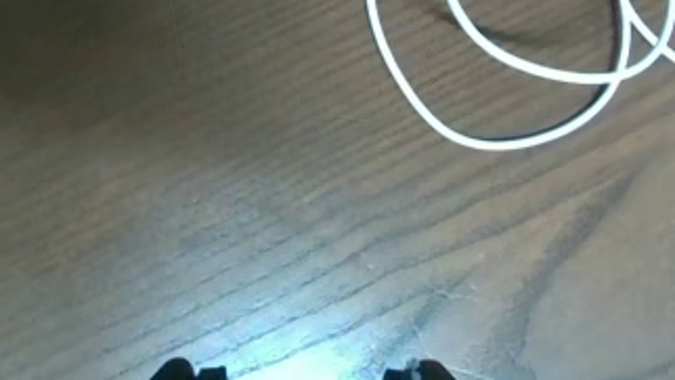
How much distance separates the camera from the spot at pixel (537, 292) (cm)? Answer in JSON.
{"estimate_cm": 25.1}
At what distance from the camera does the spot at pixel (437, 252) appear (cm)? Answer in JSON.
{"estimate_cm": 24.2}
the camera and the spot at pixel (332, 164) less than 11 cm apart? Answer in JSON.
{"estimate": false}
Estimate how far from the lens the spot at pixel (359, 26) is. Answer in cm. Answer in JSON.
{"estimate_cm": 23.5}
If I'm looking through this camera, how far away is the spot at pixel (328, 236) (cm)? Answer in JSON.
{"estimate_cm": 23.4}
